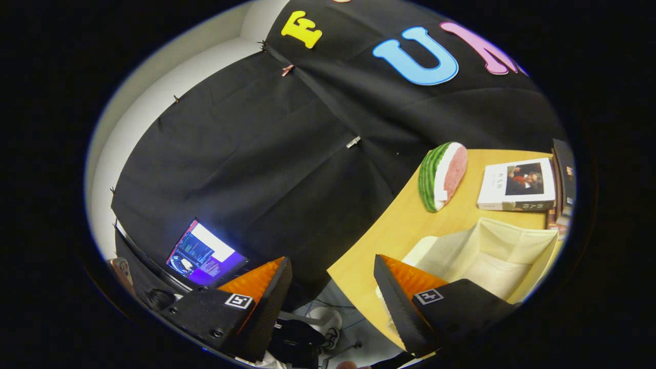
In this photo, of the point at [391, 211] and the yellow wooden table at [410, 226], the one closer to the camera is the yellow wooden table at [410, 226].
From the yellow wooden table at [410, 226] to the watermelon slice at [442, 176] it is 0.22 meters.
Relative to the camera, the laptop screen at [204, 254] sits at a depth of 0.61 meters.
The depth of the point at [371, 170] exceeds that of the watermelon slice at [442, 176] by 0.63 meters.
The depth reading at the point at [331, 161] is 0.98 meters.
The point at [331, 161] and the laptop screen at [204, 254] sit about 0.94 meters from each other.
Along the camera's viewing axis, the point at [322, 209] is 0.99 meters out.
